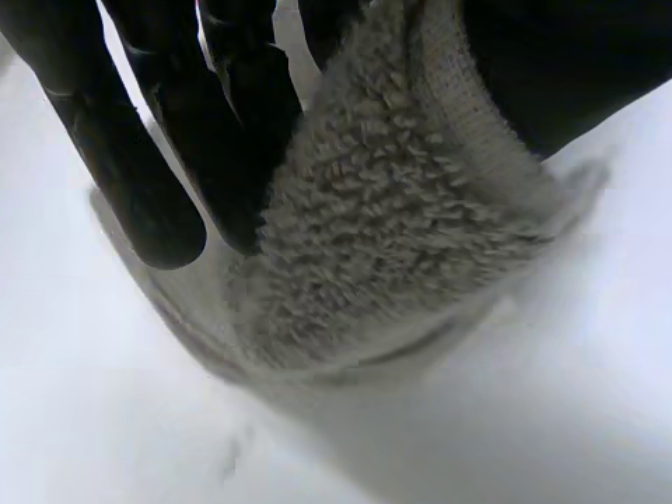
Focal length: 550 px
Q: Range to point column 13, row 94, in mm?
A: 583 millimetres.
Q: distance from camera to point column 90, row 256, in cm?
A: 37.1 centimetres.
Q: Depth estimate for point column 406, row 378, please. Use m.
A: 0.221 metres.
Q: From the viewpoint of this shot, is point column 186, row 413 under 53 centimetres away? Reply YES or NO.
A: YES.
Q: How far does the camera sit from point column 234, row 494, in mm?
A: 238 millimetres.
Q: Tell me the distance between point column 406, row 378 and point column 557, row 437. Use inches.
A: 2.3 inches.
